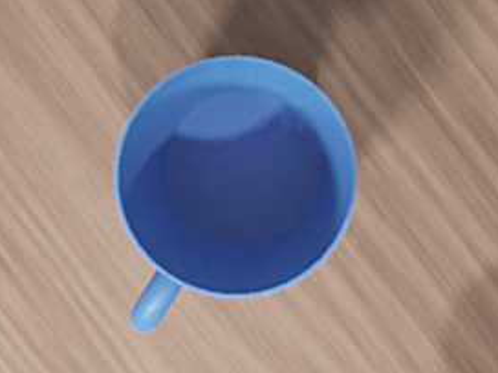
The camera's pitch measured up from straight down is 5°.
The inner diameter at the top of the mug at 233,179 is 69 mm.
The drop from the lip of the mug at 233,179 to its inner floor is 61 mm.
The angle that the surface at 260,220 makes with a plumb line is 90°.
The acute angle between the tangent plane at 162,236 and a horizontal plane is 86°.
